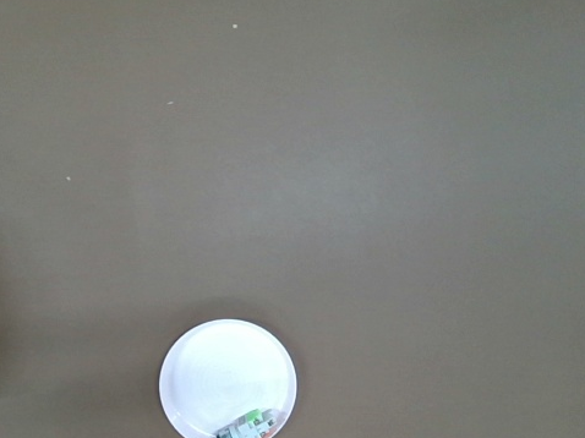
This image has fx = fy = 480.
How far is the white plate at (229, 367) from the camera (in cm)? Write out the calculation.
Real size ≈ 18.4 cm
Edges: (159, 386), (295, 386)
Size in the image = 295 - 159 = 136 px
Distance from the camera = focal length · real size / size in the image = 480 · 18.4 / 136 = 64.9 cm
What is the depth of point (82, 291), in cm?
64.2
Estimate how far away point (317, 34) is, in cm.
61.0
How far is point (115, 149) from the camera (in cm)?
62.4
